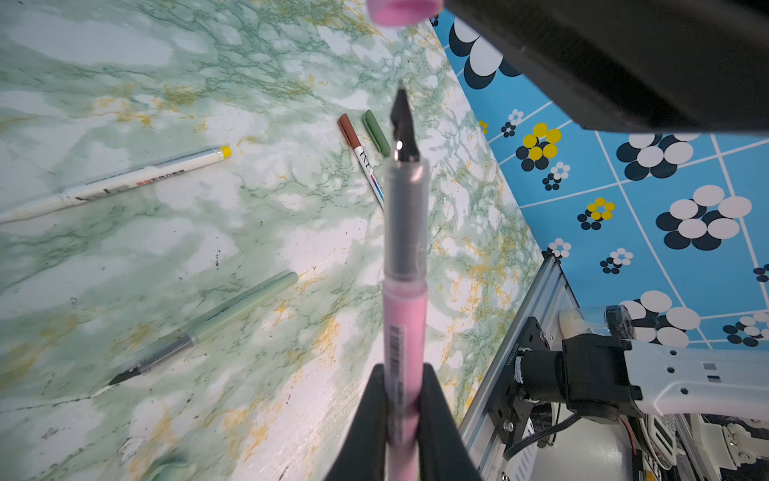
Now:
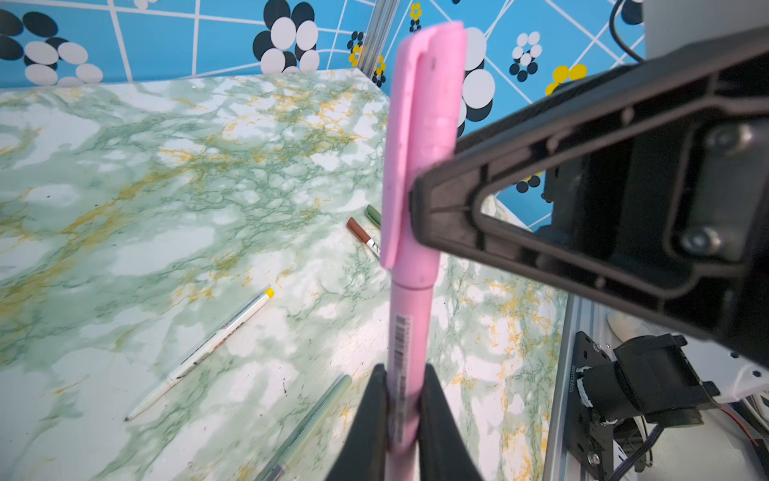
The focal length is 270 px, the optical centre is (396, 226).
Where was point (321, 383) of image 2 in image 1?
[262, 271]
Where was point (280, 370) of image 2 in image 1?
[217, 240]
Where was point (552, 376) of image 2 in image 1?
[496, 346]
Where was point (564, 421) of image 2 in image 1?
[493, 388]
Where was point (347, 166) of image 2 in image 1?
[356, 58]
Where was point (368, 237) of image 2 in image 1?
[358, 143]
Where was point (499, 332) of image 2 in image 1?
[461, 290]
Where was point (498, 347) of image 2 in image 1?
[456, 303]
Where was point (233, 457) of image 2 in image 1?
[133, 310]
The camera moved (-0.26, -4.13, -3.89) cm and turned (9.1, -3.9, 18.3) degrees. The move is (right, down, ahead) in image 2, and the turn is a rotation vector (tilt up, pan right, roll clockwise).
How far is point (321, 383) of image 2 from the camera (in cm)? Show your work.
In image 1: (262, 271)
Lens distortion: small, but non-square pixels can throw off triangulation
Estimated depth ≈ 26.3 cm
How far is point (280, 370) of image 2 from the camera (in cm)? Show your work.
In image 1: (217, 240)
Lens distortion: small, but non-square pixels can throw off triangulation
Estimated depth ≈ 25.6 cm
